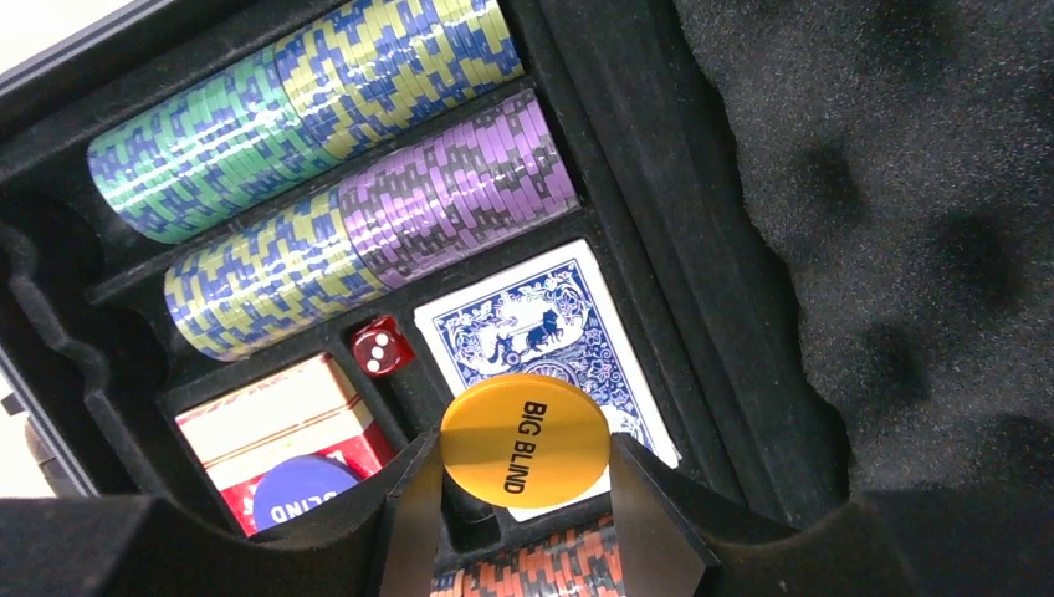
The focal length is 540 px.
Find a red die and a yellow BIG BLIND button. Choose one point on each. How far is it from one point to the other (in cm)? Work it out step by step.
Red die: pixel (382, 348), depth ≈ 19.4 cm
Yellow BIG BLIND button: pixel (525, 438), depth ≈ 14.6 cm
Offset in the image plane ≈ 5.6 cm
Depth offset = 19.4 − 14.6 = 4.8 cm
Distance = √(offset in the image plane² + depth offset²) = √(5.6² + 4.8²) = 7.4 cm
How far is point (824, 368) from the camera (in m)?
0.154
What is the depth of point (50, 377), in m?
0.182
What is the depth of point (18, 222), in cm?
18.2
